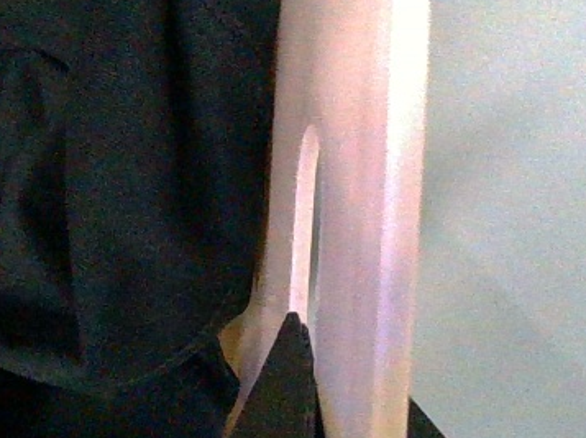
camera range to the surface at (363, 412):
7.4 cm.
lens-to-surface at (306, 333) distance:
9.1 cm.
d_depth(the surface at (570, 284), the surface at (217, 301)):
17.2 cm.
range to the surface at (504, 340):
32.5 cm.
